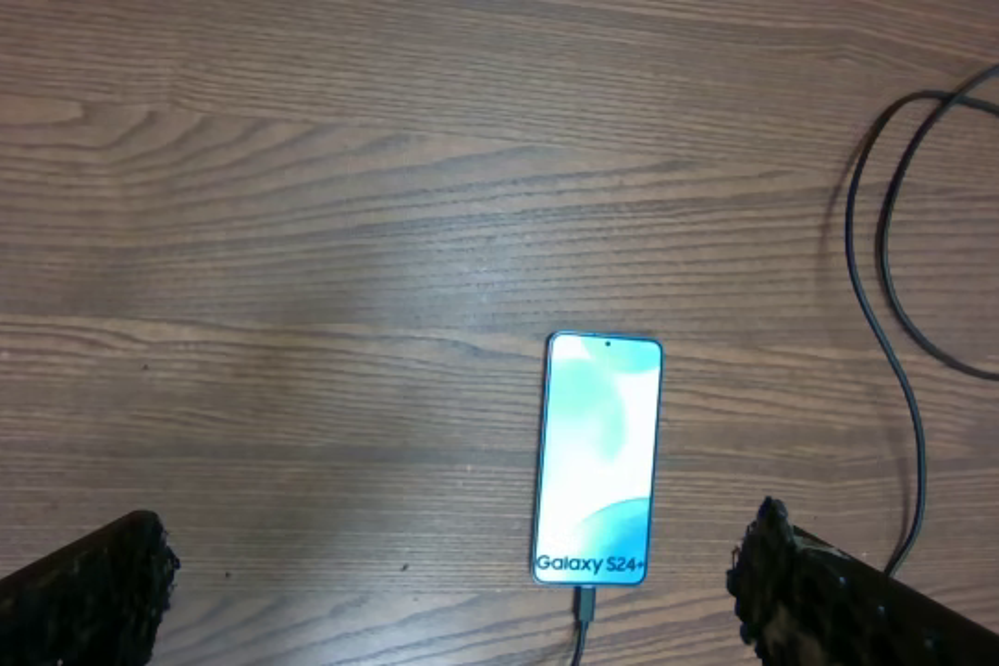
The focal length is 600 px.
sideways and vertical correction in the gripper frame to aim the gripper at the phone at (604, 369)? right by 3.5 inches, down by 4.5 inches
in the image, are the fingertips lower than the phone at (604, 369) yes
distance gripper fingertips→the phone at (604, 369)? ~11.7 inches
